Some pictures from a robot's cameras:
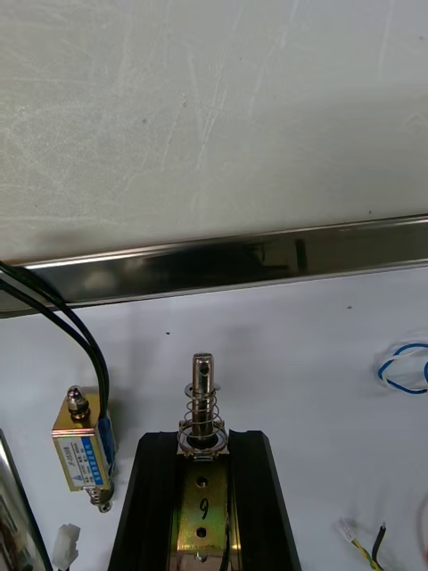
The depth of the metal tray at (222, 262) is four inches.
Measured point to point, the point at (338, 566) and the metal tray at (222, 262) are six inches apart.
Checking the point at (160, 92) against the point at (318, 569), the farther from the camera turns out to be the point at (318, 569).
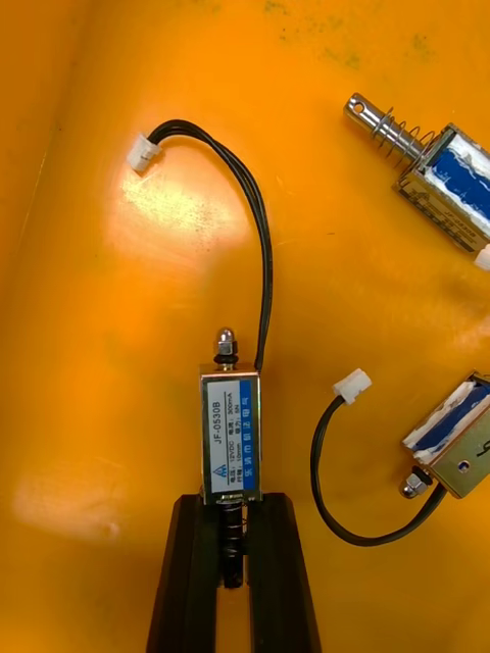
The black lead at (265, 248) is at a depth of four inches.
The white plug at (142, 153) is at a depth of four inches.
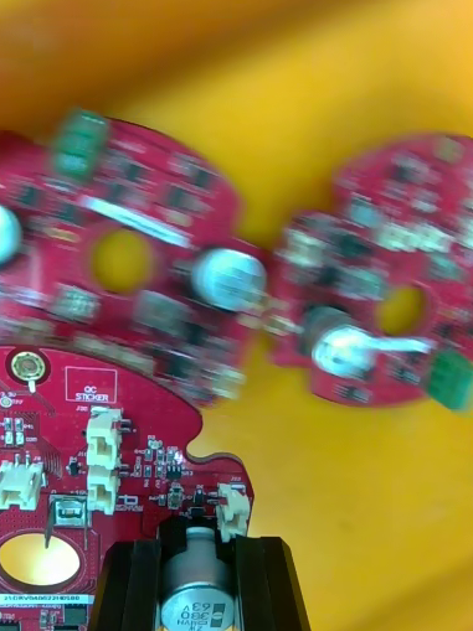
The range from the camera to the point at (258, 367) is six inches.
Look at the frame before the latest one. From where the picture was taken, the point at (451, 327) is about four inches away.
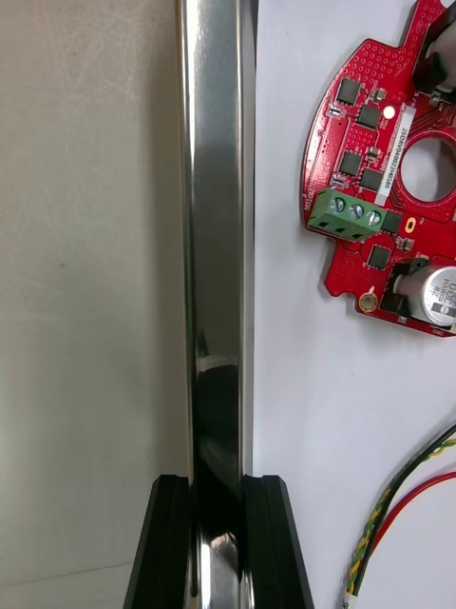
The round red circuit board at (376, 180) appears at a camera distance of five inches.
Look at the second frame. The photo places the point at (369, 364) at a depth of four inches.
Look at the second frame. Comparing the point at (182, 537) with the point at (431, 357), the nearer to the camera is the point at (182, 537).
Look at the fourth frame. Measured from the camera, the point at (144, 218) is four inches away.
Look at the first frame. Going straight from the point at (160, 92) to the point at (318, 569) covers eight inches.
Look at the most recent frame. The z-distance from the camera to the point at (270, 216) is five inches.
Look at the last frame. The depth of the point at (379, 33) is five inches.
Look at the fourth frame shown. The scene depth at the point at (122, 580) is five inches.
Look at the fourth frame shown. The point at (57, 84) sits four inches from the camera.
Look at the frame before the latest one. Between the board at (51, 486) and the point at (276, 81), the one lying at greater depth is the point at (276, 81).
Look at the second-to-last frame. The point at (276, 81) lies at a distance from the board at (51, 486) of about five inches.
